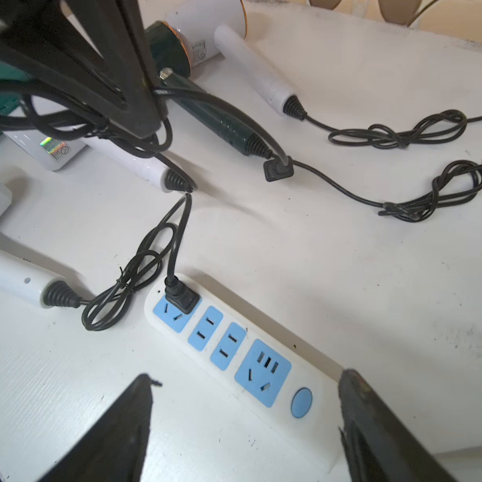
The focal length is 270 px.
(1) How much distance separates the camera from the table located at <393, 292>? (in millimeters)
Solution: 252 millimeters.
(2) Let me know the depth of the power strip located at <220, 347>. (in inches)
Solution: 8.7 inches.
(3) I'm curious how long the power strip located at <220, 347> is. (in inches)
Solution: 7.2 inches.
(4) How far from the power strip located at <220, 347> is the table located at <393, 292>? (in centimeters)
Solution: 16.6 centimeters.
